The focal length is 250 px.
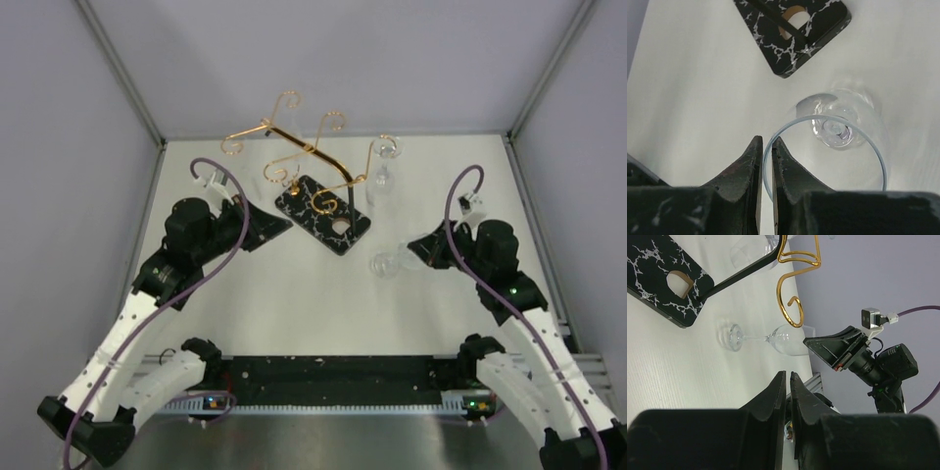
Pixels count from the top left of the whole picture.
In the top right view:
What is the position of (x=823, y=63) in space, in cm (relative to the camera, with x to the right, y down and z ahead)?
(5.8, -7.7, 35.0)

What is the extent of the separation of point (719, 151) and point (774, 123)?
128 mm

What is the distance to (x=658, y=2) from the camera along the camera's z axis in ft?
2.20

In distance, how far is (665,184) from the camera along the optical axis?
52.5 cm

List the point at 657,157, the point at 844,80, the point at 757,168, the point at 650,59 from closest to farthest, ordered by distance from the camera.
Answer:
the point at 757,168 < the point at 844,80 < the point at 657,157 < the point at 650,59

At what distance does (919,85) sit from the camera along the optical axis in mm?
280

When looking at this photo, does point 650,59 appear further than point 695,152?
Yes

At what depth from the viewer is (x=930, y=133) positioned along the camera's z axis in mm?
268

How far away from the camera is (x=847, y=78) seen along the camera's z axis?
328 mm

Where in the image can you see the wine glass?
(840, 125)

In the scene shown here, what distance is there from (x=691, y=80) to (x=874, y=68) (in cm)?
38.1

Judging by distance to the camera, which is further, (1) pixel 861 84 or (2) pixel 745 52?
(2) pixel 745 52

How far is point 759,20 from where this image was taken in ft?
1.34

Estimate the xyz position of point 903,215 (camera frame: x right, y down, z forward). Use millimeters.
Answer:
(16, 13, 33)

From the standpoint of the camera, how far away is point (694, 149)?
0.49 meters

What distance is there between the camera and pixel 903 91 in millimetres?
288

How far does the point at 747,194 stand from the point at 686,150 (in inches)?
18.60

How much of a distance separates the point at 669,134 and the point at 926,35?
0.51 metres
